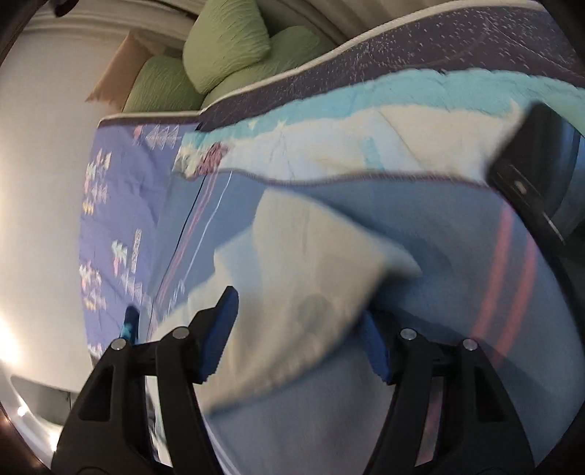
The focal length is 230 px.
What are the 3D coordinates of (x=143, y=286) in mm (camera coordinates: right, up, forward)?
(-569, -207, 696)

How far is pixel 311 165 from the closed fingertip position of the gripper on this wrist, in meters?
0.093

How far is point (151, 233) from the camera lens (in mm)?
695

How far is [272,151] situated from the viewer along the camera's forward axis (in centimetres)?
21.4

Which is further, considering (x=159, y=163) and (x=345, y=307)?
(x=159, y=163)

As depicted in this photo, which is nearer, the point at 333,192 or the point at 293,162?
the point at 333,192

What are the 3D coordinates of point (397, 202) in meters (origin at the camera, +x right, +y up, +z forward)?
(0.050, 0.014, 0.099)

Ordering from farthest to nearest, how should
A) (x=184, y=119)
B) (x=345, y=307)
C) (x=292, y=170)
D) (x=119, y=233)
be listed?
1. (x=119, y=233)
2. (x=184, y=119)
3. (x=292, y=170)
4. (x=345, y=307)

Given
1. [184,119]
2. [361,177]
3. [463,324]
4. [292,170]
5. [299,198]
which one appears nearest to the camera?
[463,324]

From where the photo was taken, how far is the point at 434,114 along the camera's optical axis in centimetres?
9.4

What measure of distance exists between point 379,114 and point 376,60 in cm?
8.3

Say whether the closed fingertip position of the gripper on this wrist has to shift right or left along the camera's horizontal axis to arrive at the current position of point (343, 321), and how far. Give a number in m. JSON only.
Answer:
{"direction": "right", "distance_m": 0.021}

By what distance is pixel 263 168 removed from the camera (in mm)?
211

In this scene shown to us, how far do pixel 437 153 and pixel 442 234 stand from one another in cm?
4.3

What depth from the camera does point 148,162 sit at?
28.23 inches

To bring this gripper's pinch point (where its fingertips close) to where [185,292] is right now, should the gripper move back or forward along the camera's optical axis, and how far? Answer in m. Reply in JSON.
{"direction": "forward", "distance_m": 0.091}

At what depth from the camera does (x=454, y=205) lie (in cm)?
7.6

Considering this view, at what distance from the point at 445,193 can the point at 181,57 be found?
131.8cm

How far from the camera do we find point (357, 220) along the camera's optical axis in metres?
0.117

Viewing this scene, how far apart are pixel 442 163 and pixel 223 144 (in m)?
0.324

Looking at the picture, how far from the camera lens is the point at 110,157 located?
766mm

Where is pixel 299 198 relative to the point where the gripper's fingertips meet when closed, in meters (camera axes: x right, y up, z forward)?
(0.003, 0.058, 0.017)

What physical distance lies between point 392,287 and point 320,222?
0.054 metres

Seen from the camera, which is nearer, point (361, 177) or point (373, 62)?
point (361, 177)

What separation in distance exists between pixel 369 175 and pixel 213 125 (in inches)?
17.13

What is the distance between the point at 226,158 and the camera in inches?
11.53

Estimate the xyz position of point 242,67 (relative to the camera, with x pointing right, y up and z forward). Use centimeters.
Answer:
(-14.8, 47.8, 51.1)
